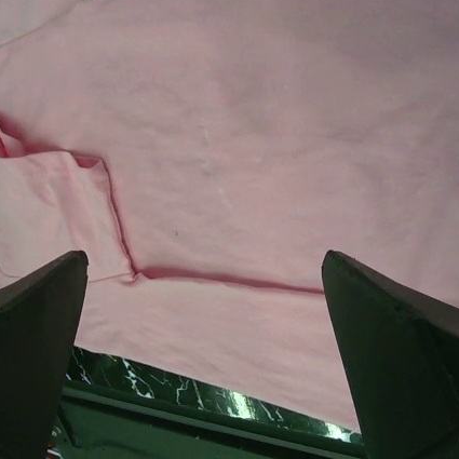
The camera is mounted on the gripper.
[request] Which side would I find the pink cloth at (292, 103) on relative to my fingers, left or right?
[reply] Right.
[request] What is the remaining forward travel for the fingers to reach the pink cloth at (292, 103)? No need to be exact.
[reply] ~13 centimetres.
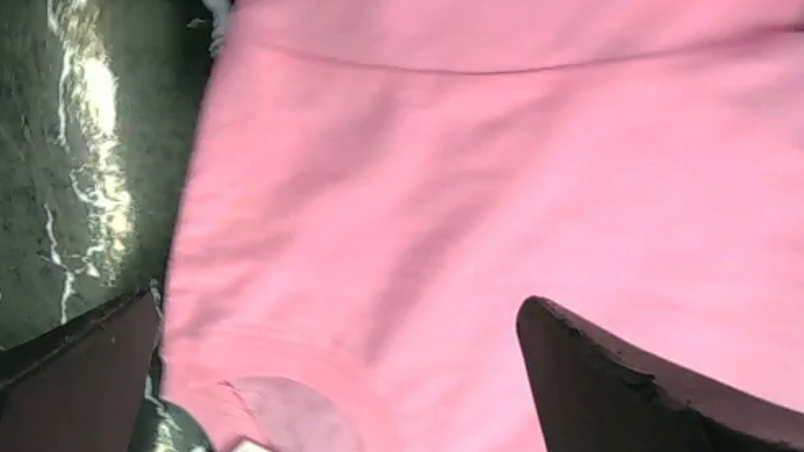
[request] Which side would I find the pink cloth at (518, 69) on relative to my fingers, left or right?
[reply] Right.
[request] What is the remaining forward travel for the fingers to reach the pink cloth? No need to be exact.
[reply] ~11 centimetres.
